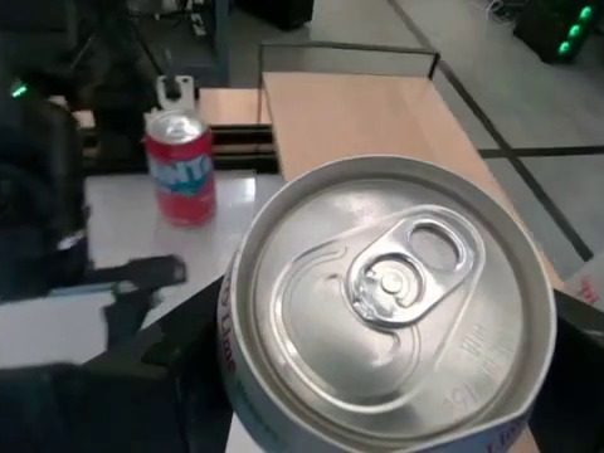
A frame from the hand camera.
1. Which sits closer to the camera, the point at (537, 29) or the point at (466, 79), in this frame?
the point at (466, 79)
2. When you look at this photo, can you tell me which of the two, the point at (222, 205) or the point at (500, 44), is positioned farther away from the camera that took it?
the point at (500, 44)
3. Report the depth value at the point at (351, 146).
approx. 38.3 centimeters
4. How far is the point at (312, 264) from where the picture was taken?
approx. 8.0 centimeters
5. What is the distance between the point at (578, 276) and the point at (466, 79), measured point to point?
approx. 302.9 centimeters
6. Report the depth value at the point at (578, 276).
approx. 19.2 centimeters
